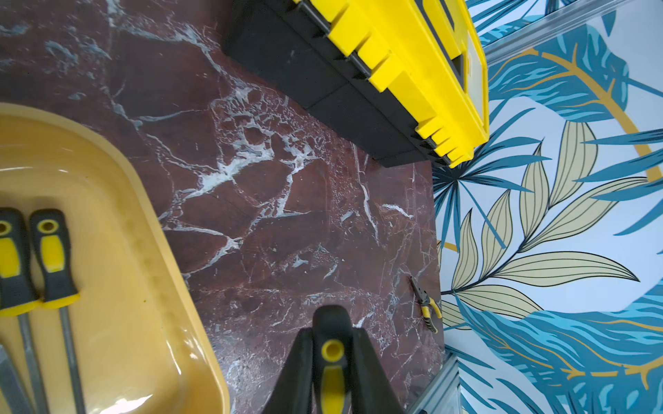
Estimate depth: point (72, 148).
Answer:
Looks like 14.8 cm.
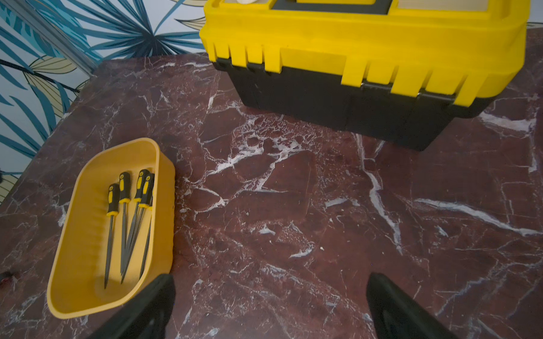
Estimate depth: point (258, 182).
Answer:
Looks like 35.2 cm.
